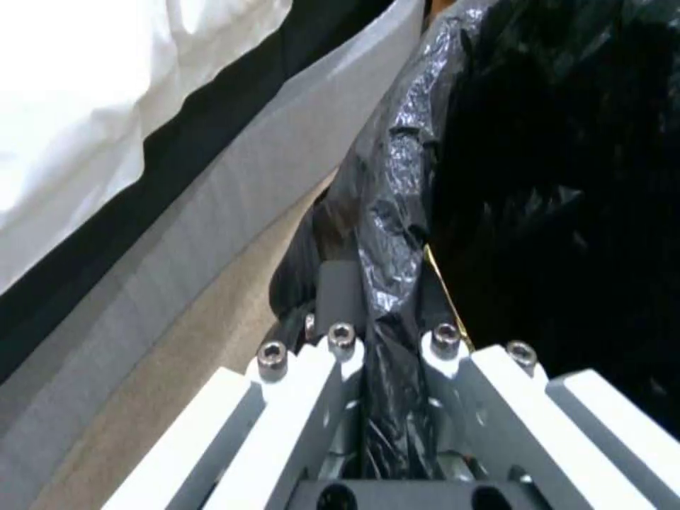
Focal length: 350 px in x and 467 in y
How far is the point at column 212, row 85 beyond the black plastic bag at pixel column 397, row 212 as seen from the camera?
0.340 m

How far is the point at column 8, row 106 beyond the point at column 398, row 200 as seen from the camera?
0.106 m

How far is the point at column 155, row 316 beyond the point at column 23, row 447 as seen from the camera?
0.132 m

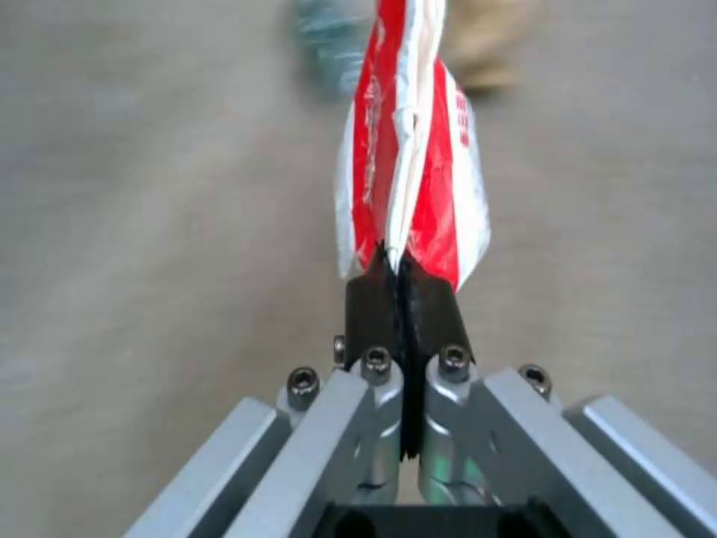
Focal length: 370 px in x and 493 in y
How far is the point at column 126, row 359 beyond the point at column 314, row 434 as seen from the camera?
0.175 m

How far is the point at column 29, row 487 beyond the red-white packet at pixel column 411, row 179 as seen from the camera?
0.085 m

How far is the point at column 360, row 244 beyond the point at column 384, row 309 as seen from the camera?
0.038 m

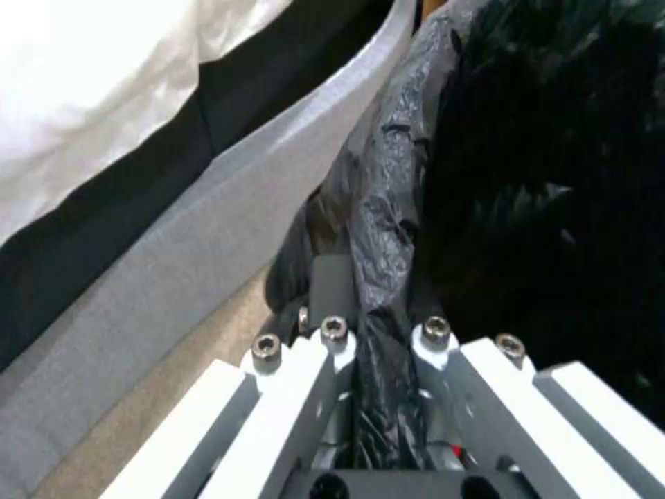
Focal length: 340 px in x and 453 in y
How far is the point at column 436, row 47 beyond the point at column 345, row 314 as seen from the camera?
0.040 m

